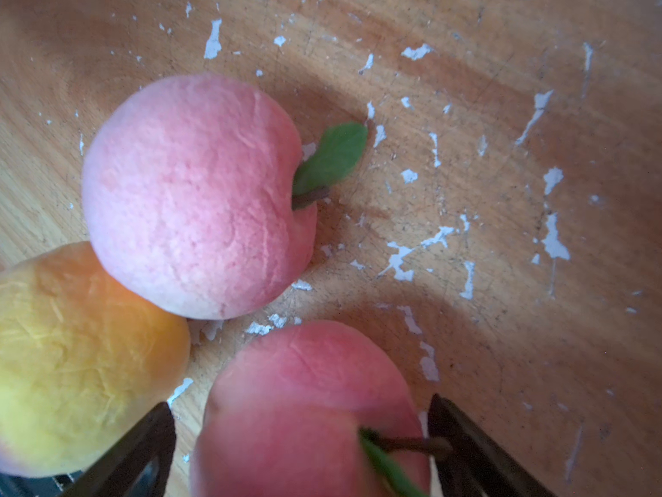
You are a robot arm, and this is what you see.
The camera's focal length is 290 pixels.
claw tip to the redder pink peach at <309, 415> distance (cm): 3
